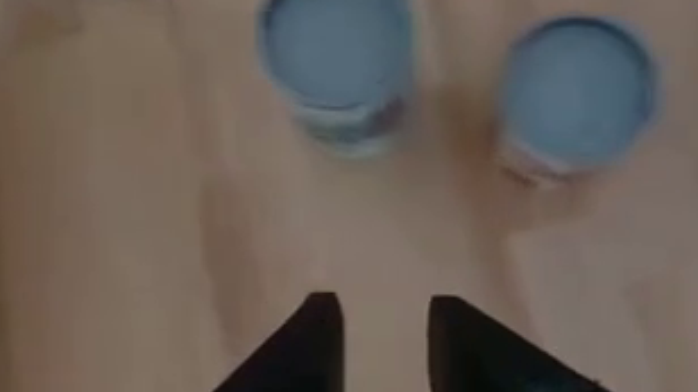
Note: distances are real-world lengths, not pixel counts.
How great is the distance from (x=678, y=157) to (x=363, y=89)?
0.158 meters

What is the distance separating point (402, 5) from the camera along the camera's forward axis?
289mm

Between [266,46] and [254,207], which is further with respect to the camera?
[254,207]

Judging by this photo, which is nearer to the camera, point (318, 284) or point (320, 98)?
point (320, 98)

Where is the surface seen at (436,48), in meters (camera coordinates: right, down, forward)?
(0.043, -0.073, 0.368)

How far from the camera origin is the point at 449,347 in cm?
9.3

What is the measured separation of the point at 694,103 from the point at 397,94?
152 mm

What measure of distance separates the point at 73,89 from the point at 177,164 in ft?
0.246

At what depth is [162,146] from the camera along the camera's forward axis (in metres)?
0.376

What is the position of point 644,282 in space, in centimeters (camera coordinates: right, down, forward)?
(13.3, 3.9, 33.1)

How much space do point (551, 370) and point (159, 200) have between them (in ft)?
1.029

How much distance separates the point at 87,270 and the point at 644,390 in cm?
27.0

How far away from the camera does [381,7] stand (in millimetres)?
292

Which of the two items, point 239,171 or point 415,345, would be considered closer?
point 415,345

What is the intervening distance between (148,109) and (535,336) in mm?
224

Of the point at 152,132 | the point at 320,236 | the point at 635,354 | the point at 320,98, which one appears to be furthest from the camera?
the point at 152,132

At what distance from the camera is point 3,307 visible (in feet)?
1.210

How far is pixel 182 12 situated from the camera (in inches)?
15.40

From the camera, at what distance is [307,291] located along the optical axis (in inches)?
13.79

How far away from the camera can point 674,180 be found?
13.36 inches

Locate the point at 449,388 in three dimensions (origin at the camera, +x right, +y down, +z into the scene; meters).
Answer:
(0.013, 0.025, 0.094)

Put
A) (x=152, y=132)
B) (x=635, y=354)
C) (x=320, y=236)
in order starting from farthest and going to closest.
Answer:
(x=152, y=132), (x=320, y=236), (x=635, y=354)

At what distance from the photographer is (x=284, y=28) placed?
0.296 meters
